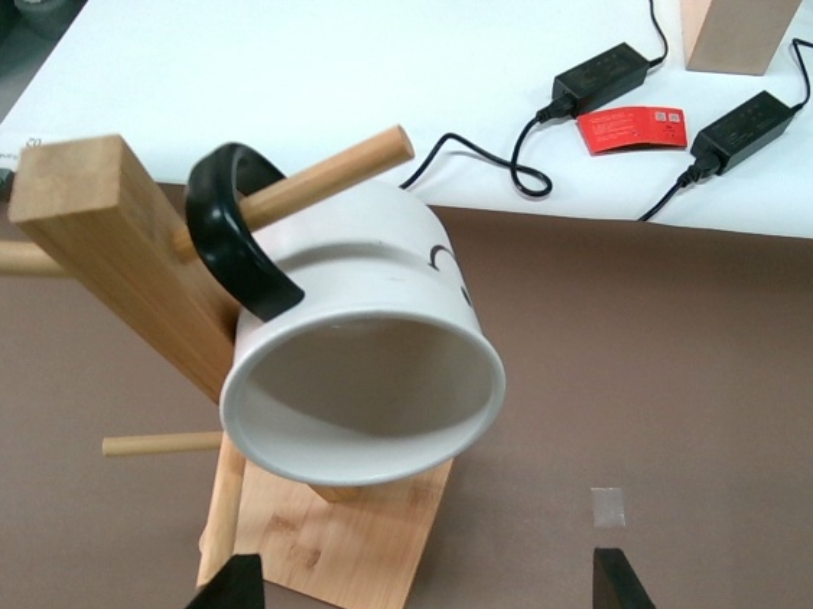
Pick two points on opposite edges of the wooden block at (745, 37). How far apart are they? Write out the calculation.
Actual size ≈ 10.6 cm
Opposite edges: (683, 37), (781, 37)
Size in the image = 781 - 683 = 98 px
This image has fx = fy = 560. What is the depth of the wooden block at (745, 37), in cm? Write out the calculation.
Distance = focal length * actual size / size in the image = 560 * 10.6 / 98 = 60.6 cm
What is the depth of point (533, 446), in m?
0.45
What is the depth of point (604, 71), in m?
0.62
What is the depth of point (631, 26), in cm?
70.3
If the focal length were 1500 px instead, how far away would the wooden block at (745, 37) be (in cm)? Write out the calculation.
Distance = focal length * actual size / size in the image = 1500 * 10.6 / 98 = 162.2 cm
